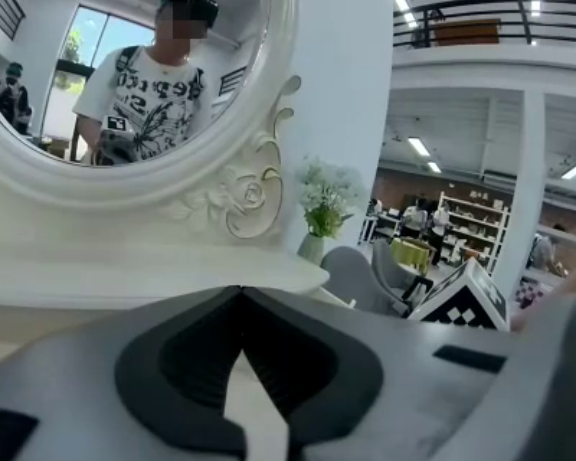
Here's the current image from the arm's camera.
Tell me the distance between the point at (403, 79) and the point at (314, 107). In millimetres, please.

~2791 millimetres

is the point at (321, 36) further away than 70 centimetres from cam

Nope

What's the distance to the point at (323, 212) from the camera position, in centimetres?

~41.0 centimetres

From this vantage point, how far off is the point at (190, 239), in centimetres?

~31.4 centimetres

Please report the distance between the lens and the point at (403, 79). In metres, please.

~2.235 metres

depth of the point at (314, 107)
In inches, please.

~16.6 inches

